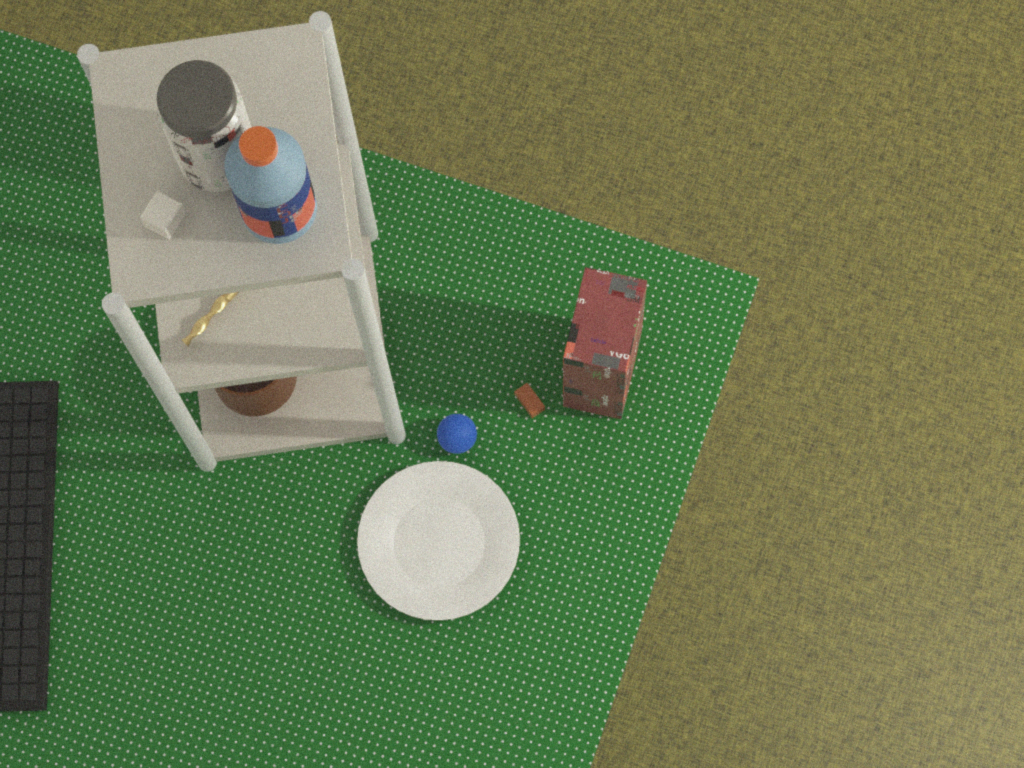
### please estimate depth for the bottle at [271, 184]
187 centimeters

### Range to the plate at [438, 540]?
246 centimeters

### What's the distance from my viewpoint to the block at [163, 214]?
197 centimeters

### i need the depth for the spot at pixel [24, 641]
242 centimeters

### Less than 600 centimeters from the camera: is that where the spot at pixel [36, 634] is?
Yes

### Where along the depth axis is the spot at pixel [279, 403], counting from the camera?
248 centimeters

